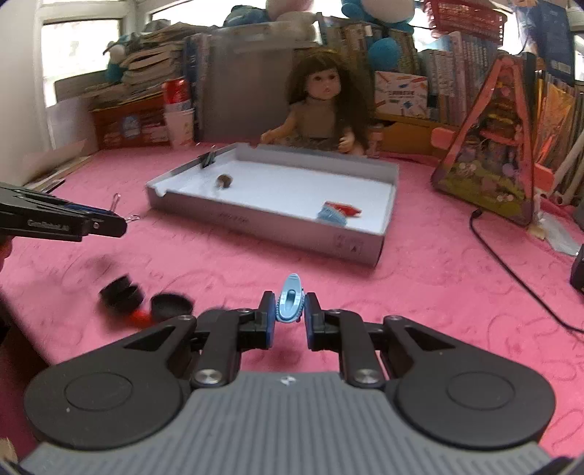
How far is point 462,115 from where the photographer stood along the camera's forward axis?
1.582 feet

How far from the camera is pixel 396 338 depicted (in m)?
0.075

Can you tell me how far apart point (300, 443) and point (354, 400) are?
0.016m

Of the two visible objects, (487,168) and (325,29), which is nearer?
(487,168)

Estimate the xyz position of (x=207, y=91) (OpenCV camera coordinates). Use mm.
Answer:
(-206, -358, 605)

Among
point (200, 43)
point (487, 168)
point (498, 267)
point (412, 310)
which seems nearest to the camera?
point (412, 310)

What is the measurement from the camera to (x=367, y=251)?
23.5 cm

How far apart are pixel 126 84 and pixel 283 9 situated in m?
0.479

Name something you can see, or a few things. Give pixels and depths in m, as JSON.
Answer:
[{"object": "doll", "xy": [321, 106], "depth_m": 0.485}, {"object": "blue plastic clip", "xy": [290, 300], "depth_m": 0.140}]

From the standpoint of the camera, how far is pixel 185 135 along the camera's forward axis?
0.604 meters

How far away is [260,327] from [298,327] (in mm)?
101

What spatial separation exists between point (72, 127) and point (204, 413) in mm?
973

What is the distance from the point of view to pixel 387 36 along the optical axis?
466 millimetres

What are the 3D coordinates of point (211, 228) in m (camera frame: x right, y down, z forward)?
(-0.086, -0.005, 0.296)

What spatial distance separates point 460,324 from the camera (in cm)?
17.7

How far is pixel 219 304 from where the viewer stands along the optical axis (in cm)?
20.5

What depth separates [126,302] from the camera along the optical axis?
17.4 cm
